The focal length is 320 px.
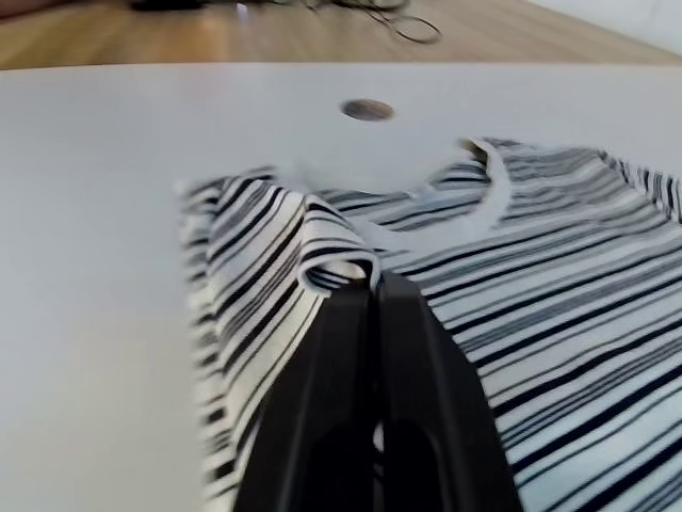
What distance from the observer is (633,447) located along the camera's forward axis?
4.73 inches

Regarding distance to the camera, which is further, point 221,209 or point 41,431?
point 221,209

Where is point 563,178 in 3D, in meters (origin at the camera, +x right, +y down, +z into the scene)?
(0.154, -0.070, 0.238)

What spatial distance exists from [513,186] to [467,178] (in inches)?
1.24

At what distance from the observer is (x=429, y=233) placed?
19.1 centimetres

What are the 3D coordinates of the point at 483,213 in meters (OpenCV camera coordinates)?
(0.082, -0.038, 0.205)

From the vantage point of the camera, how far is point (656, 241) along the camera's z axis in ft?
0.67

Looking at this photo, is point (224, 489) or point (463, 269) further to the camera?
point (463, 269)

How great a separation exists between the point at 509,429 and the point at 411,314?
83 millimetres

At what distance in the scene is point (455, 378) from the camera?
6.1 centimetres

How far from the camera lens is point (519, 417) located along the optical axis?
0.13 meters

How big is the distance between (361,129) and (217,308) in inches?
8.38

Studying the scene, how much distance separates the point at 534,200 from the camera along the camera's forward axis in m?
0.22

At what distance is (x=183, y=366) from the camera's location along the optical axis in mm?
127

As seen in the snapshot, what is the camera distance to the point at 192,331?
5.36 inches

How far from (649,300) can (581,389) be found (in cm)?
7.8

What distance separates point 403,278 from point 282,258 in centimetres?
7.9

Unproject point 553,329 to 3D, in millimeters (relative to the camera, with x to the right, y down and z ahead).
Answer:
(95, 26, 154)

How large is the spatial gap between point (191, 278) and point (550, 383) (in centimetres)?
16.6

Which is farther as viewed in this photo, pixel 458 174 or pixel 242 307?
pixel 458 174

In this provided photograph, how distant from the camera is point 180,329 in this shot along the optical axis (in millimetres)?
136
